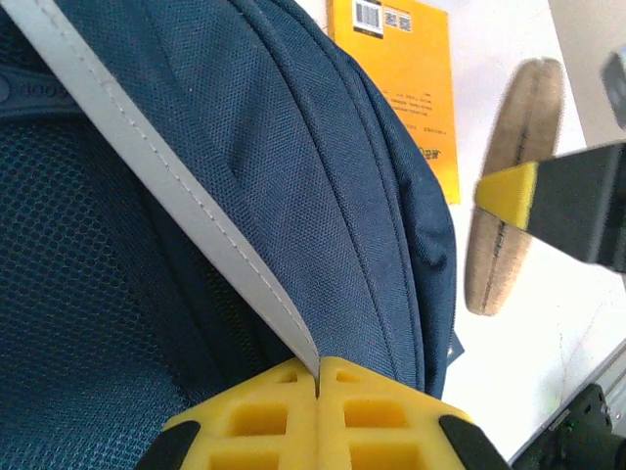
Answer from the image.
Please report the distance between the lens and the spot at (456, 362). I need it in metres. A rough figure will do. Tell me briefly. 0.39 meters from the camera.
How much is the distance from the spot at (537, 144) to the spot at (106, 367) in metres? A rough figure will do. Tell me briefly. Approximately 0.22 meters.
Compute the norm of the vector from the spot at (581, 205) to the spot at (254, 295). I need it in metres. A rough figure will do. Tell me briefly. Roughly 0.18 meters in a straight line.
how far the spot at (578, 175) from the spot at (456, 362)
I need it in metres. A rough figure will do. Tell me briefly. Straight line: 0.26 meters.
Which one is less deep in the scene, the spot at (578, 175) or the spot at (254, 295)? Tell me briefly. The spot at (254, 295), I think.
